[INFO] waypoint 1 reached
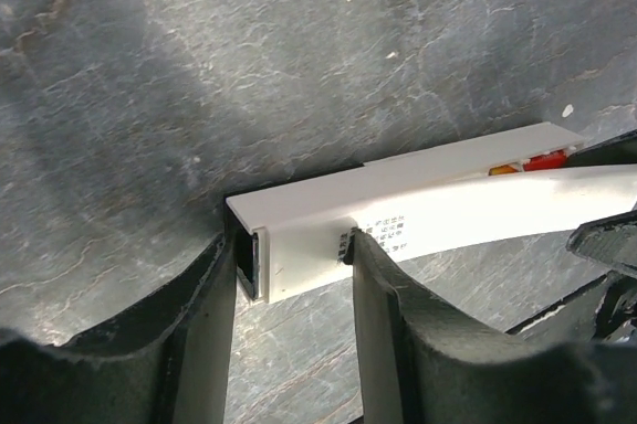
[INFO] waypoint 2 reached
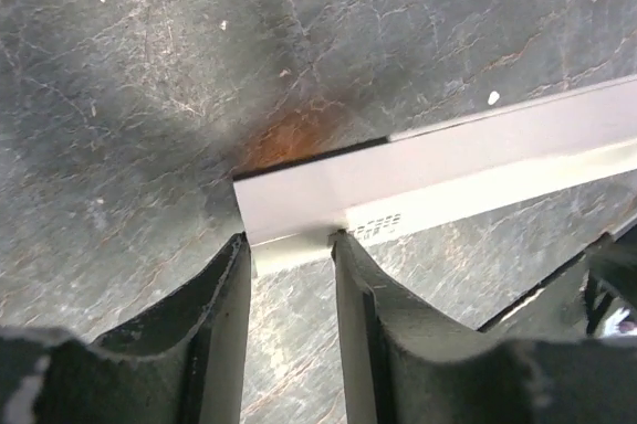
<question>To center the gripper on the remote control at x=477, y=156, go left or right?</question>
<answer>right</answer>
